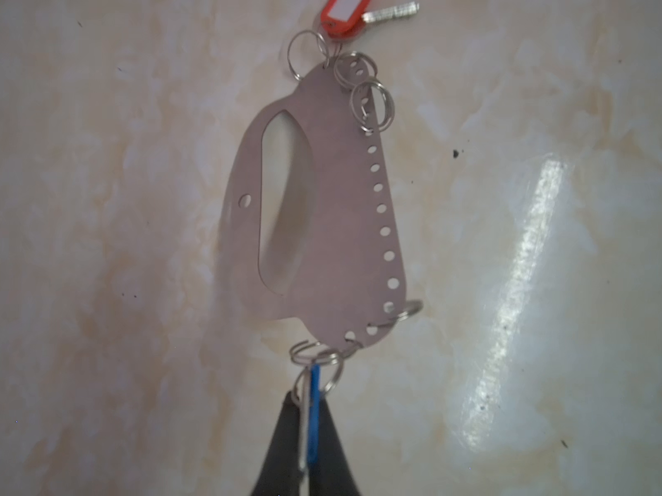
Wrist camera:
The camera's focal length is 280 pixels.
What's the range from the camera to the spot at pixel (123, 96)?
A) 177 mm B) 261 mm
A) 177 mm
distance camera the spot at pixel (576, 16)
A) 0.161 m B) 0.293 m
A) 0.161 m
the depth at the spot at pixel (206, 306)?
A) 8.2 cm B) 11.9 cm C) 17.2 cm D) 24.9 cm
C) 17.2 cm
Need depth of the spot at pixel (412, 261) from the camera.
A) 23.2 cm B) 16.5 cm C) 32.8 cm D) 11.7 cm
B) 16.5 cm
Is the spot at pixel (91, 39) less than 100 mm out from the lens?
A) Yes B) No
B) No
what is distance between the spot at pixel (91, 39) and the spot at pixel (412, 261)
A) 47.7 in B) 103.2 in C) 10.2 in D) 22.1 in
C) 10.2 in
